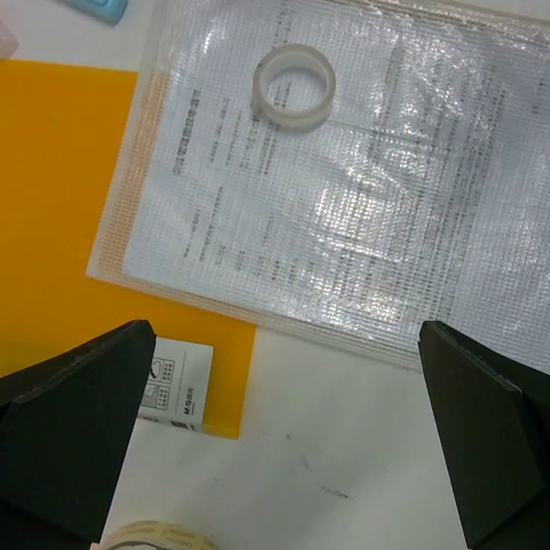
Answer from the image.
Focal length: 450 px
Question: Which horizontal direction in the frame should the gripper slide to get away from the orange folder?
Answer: right

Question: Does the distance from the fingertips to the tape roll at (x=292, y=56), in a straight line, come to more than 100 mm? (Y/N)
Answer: Y

